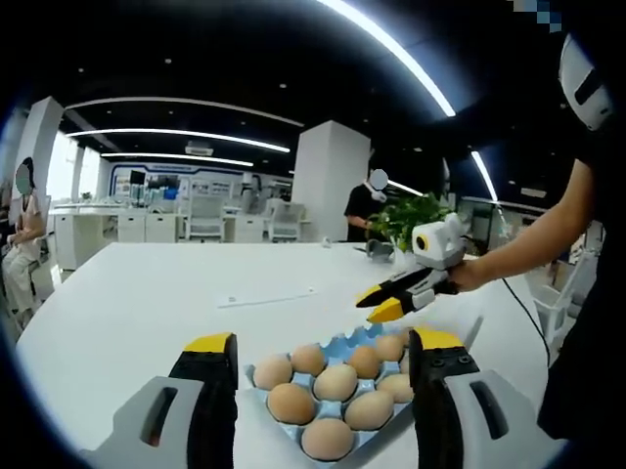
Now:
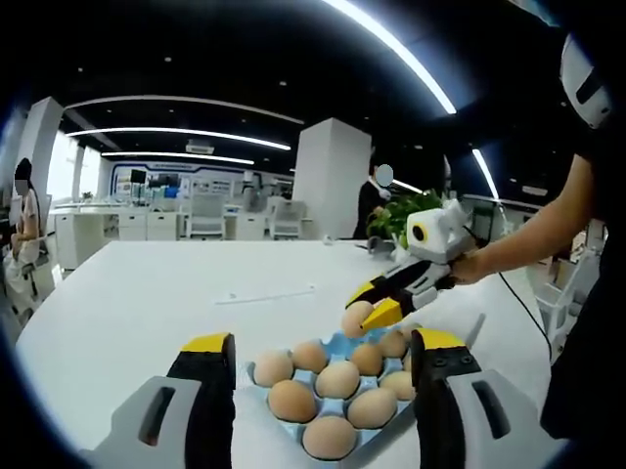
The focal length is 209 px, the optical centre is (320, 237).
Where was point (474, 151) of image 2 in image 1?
[473, 154]
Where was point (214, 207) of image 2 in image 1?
[213, 209]
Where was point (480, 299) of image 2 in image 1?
[478, 300]
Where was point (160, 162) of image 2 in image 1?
[160, 163]
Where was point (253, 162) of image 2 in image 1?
[252, 164]
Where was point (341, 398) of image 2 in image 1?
[339, 400]
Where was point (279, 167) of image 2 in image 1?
[278, 169]
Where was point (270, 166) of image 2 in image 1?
[269, 168]
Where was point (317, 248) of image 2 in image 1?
[316, 251]
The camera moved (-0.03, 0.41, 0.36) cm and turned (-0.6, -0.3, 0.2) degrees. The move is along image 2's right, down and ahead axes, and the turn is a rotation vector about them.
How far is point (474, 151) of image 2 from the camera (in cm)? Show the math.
Match in image 1: (473, 154)
Lens distortion: too large to triangulate
Depth ~ 303.5 cm
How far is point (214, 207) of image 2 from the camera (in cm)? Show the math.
Match in image 1: (213, 209)
Lens distortion: too large to triangulate
Depth ~ 220.5 cm
